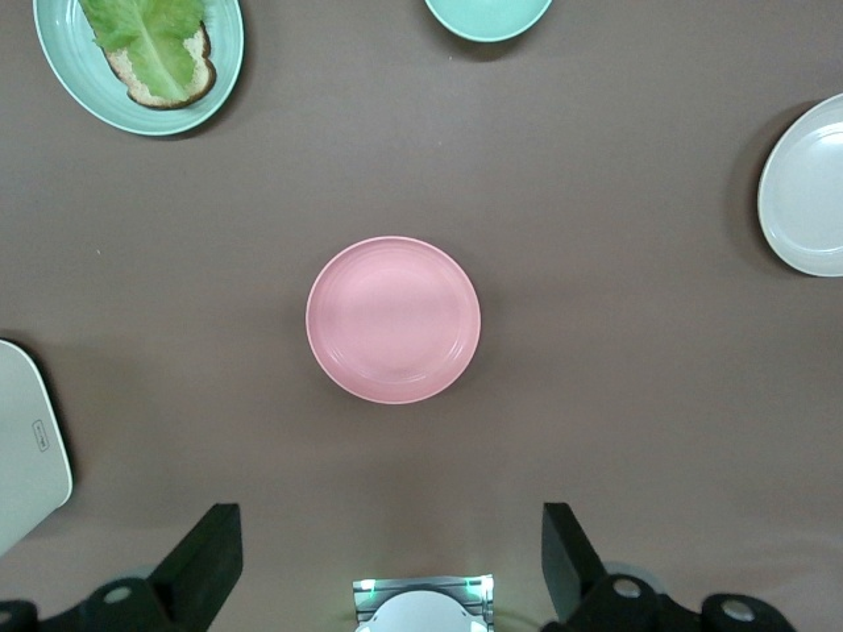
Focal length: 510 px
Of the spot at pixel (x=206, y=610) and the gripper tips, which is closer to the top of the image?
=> The gripper tips
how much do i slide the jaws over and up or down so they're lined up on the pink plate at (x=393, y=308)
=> Left by 2.9 cm, then up by 3.9 cm
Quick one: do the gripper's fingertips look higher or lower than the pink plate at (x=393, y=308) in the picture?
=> Lower
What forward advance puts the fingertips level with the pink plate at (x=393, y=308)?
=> 44.1 cm
